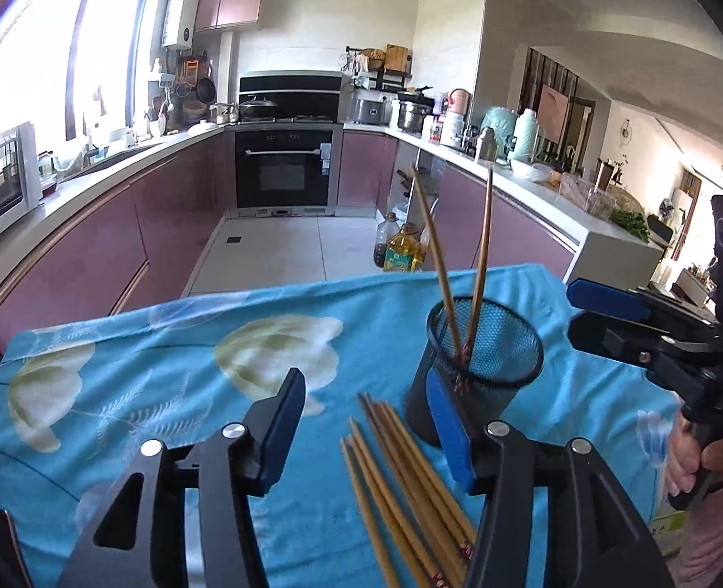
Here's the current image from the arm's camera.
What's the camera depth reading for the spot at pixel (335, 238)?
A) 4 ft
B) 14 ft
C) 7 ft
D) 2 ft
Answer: C)
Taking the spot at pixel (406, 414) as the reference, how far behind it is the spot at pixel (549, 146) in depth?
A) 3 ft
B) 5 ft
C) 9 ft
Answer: C)
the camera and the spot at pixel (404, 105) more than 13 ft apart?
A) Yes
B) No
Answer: B)
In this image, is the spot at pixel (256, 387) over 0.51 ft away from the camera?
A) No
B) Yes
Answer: B)
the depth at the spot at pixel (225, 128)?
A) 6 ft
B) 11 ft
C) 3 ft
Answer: A)
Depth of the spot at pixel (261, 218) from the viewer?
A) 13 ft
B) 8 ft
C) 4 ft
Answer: B)
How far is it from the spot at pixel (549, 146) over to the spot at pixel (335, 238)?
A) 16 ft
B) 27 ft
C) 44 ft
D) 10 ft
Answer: D)
